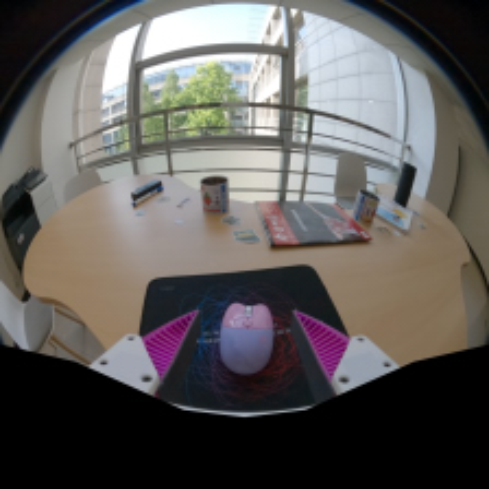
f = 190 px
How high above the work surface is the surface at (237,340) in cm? 3.8 cm
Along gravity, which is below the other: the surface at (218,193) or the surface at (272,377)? the surface at (272,377)
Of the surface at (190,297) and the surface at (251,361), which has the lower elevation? the surface at (190,297)
